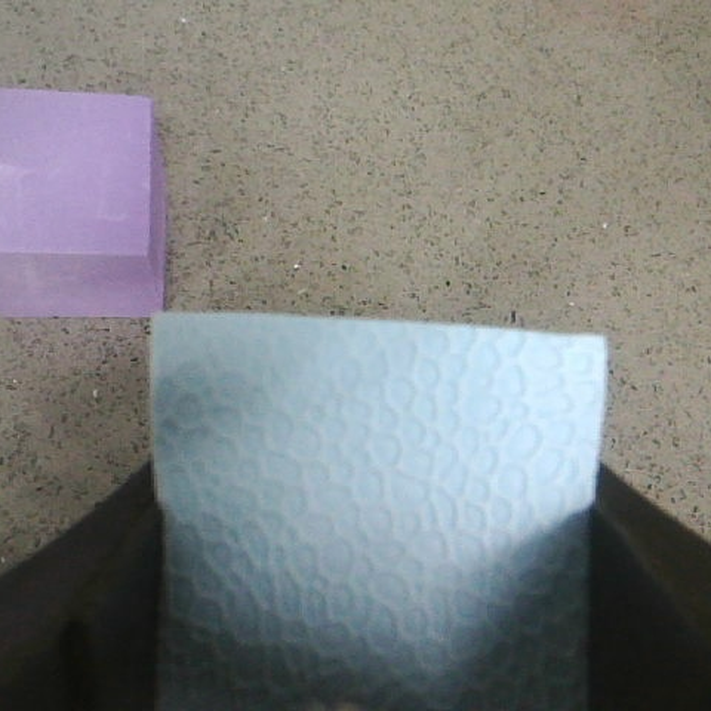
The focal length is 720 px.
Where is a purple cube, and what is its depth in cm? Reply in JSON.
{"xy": [57, 200], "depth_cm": 22.9}
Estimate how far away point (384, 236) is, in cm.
31.7
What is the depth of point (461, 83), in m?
0.353
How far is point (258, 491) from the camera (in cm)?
9.3
